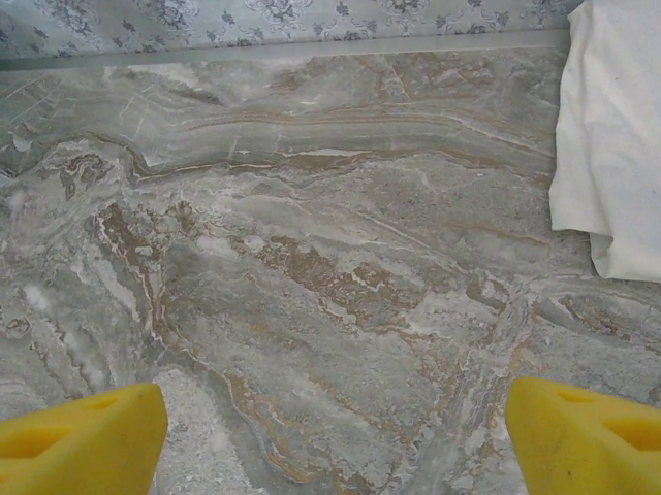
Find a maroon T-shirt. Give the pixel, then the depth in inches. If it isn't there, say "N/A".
N/A
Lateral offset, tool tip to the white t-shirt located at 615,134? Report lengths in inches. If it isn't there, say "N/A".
right: 7.4
